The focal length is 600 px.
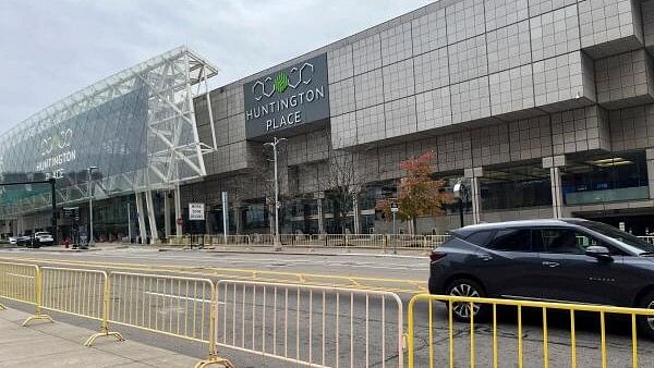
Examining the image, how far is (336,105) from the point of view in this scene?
2196 inches

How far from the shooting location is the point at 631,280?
25.9 ft

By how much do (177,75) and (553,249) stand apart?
60.0 metres

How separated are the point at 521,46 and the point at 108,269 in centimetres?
3320

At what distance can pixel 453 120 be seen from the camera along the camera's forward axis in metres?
46.8

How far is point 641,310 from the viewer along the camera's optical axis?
3.97m

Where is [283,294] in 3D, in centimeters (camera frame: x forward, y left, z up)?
(776, 56, -144)

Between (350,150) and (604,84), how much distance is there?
22520 mm

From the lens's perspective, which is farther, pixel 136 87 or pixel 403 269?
pixel 136 87

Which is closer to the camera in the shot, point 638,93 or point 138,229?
point 638,93

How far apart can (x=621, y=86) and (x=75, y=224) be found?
55.3 meters

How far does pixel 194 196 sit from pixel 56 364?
70.1 m

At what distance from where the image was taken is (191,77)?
6844 cm

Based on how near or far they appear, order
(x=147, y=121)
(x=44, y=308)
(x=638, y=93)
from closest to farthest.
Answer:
(x=44, y=308)
(x=638, y=93)
(x=147, y=121)

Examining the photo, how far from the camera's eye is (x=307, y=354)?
718cm

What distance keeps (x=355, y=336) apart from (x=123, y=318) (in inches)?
178

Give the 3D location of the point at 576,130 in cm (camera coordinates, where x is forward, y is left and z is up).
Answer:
(4269, -1783, 386)

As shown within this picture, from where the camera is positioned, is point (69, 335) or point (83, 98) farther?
point (83, 98)

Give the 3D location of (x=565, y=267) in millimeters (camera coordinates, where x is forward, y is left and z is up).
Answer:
(8484, -3388, -1186)

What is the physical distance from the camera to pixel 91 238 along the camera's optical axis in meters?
68.2

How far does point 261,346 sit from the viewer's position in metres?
7.50

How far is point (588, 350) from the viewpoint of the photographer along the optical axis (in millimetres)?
7156

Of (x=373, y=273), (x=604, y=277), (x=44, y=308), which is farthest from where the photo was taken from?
(x=373, y=273)
